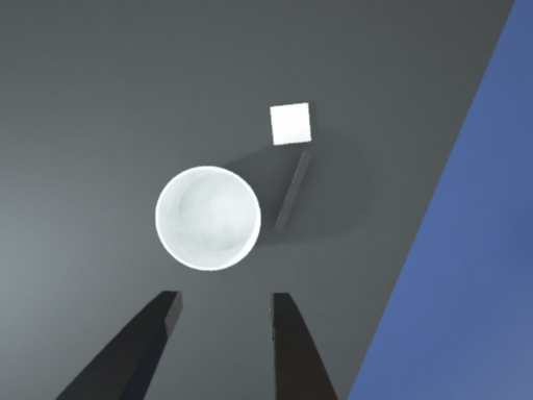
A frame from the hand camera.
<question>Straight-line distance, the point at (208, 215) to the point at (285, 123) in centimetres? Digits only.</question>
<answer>16.5</answer>
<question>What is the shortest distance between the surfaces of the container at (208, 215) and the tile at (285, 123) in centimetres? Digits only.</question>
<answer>6.5</answer>
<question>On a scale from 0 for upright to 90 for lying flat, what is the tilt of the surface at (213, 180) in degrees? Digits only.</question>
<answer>90</answer>
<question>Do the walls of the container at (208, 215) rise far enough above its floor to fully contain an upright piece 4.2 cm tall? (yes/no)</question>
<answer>Yes.</answer>
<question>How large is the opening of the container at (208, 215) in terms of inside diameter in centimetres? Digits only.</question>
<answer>11.8</answer>
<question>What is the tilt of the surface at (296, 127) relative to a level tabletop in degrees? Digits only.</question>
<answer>0</answer>
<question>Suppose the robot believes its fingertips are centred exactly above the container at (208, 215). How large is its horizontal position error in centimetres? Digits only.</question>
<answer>5.1</answer>
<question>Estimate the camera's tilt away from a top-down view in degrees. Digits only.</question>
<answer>5</answer>
